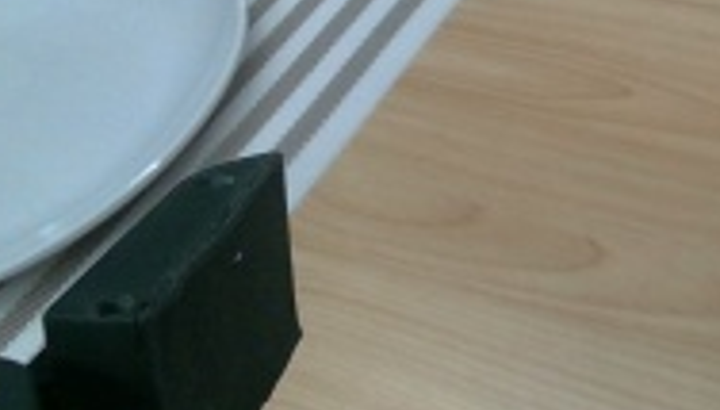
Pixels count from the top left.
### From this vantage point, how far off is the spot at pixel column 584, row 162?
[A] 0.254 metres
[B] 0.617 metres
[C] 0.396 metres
A

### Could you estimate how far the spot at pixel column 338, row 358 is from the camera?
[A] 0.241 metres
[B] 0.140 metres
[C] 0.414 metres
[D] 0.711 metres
A

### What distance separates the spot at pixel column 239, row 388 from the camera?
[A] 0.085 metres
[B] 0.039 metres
A

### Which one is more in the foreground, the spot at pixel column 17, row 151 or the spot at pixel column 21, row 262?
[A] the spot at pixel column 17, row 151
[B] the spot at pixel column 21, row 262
B

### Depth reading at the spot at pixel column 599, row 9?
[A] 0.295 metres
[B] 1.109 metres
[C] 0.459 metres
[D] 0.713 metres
A

